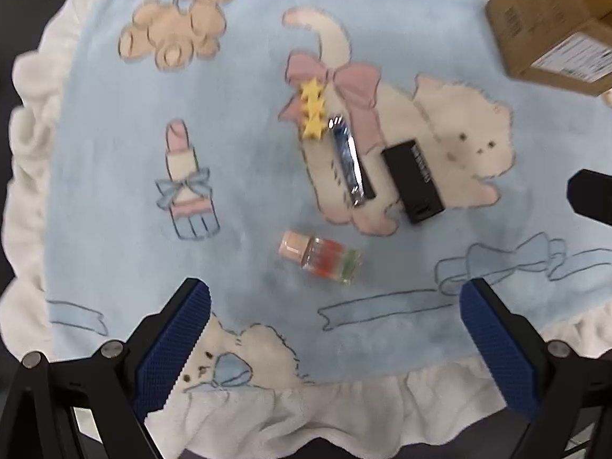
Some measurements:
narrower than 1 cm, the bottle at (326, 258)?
No.
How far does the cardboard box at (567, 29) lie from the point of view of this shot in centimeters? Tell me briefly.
In camera coordinates, the cardboard box at (567, 29) has a depth of 19.6 cm.
